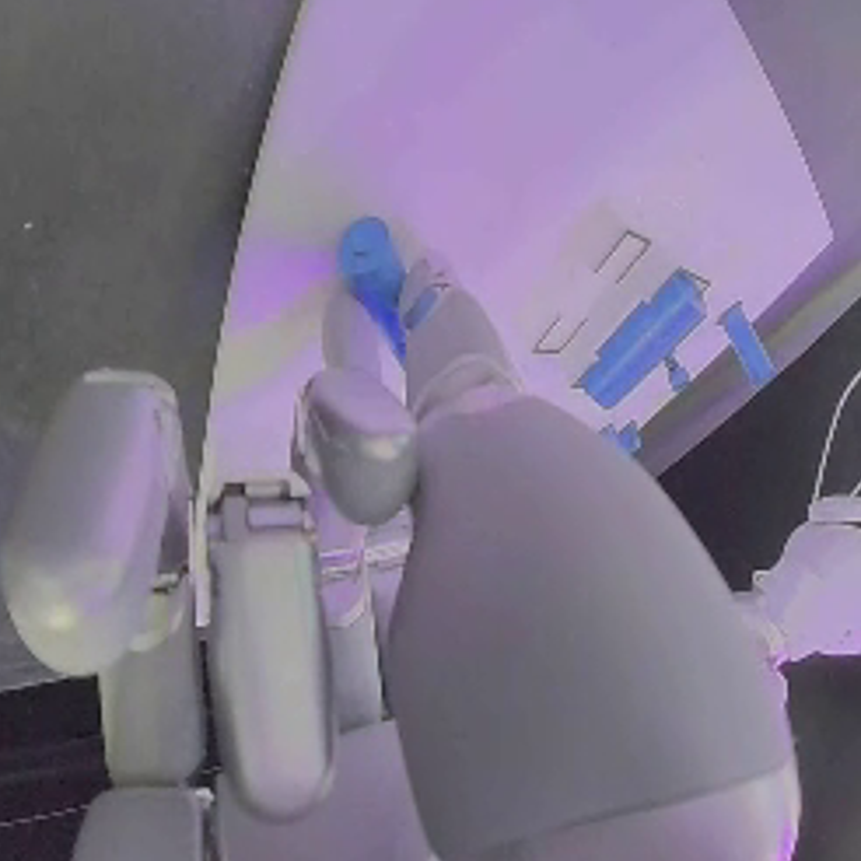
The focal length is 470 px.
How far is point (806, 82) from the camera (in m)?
0.138
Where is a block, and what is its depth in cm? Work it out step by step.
Location: (645, 330)
Opposite edges: (589, 397), (701, 285)
Size in pixels = sqrt((701 - 589)^2 + (397 - 285)^2) = 158 px
Physical size: about 6.1 cm
Depth = focal length * physical size / size in pixels = 470 * 6.1 / 158 = 18.1 cm
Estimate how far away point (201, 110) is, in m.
0.078
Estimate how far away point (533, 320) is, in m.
0.175
